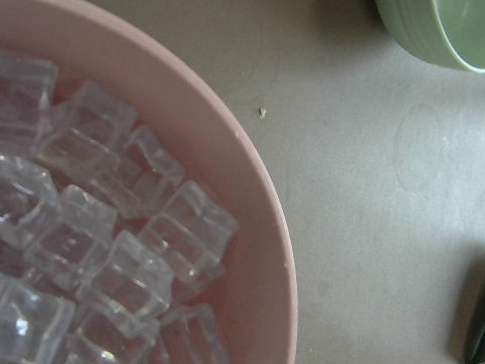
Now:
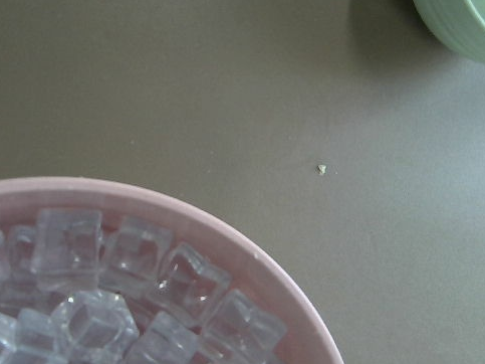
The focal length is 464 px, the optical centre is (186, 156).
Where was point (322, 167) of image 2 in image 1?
[263, 111]
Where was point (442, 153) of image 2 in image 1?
[356, 126]
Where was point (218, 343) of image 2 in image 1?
[175, 246]
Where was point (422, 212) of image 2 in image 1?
[330, 175]
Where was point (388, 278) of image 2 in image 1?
[291, 228]
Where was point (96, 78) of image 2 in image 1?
out of view
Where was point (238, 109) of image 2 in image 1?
[203, 28]
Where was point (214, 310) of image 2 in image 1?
[179, 211]
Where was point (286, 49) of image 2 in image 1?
out of view
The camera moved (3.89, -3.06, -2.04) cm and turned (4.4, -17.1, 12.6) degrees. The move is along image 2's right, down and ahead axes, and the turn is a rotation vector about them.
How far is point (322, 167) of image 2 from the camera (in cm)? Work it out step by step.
In image 1: (263, 111)
Lens distortion: small
Corrected for the turn = (263, 111) rotated by (-4.4, 17.1, -12.6) degrees = (406, 111)
Disparity in x = 406 - 322 = 84 px
Pixels from centre = 406 - 186 = 220 px
Depth = (focal length · move right - pixels from centre · move ahead) / disparity = (464 · 3.89 - 220 · (-2.04)) / 84 = (1804.96 - (-448.8)) / 84 = 2253.76 / 84 = 26.8 cm
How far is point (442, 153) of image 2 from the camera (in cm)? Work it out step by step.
In image 1: (356, 126)
Lens distortion: small
Corrected for the turn = (356, 126) rotated by (-4.4, 17.1, -12.6) degrees = (526, 100)
Disparity in x = 526 - 442 = 84 px
Pixels from centre = 526 - 186 = 340 px
Depth = (focal length · move right - pixels from centre · move ahead) / disparity = (464 · 3.89 - 340 · (-2.04)) / 84 = (1804.96 - (-693.6)) / 84 = 2498.56 / 84 = 29.7 cm
